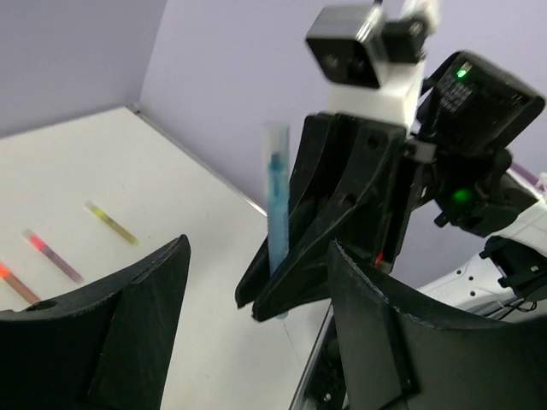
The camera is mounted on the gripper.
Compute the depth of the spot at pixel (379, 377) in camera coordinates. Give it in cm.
7.9

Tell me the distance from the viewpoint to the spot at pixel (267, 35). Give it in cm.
70.2

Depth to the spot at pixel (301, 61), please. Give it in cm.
69.8

